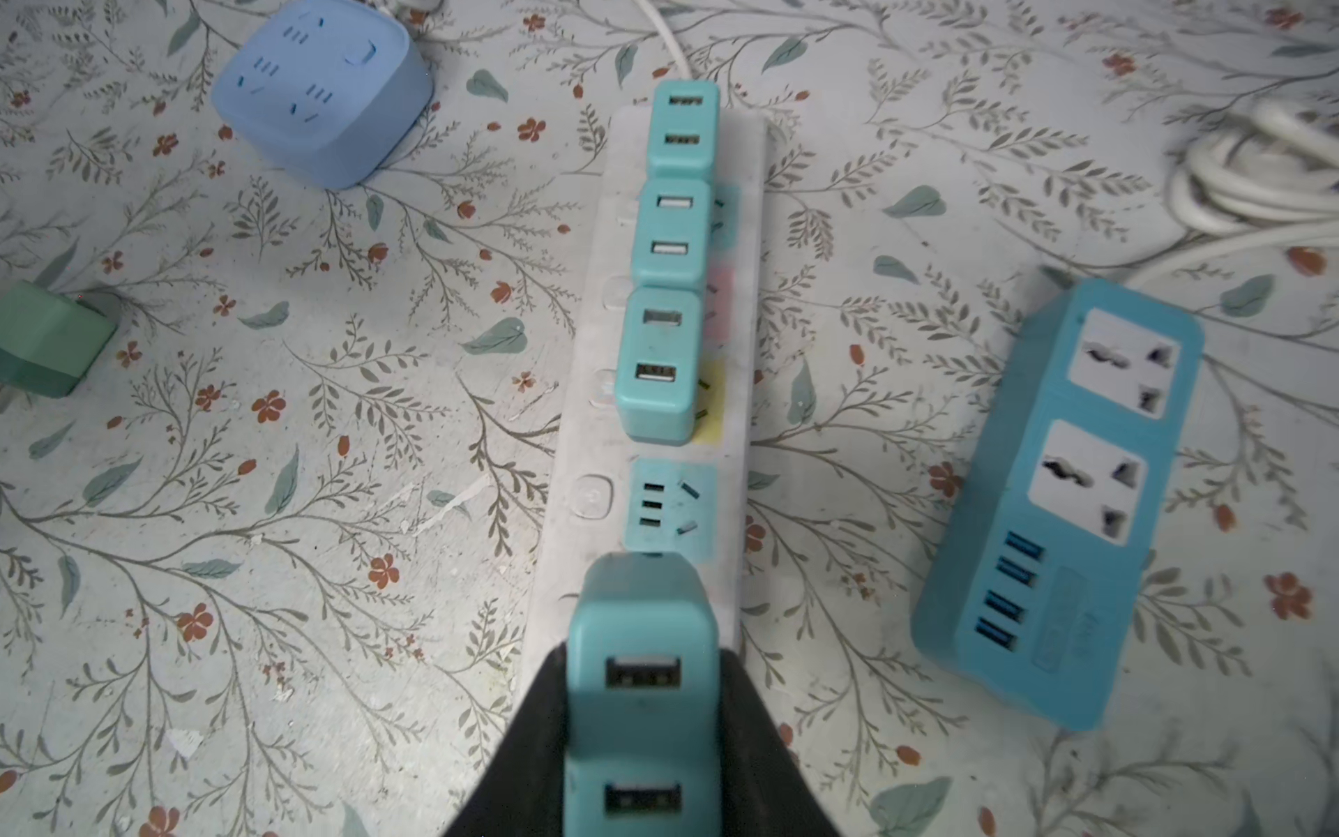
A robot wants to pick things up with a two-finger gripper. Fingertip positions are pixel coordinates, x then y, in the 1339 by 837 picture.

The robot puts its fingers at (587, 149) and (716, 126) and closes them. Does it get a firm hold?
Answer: No

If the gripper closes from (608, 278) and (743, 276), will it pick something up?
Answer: Yes

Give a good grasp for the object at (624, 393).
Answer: [[616, 273], [734, 281]]

